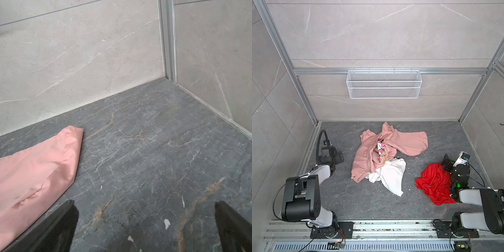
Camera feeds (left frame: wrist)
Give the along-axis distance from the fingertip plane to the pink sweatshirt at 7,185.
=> About 12.3cm
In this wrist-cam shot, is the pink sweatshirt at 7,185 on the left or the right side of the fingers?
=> Left
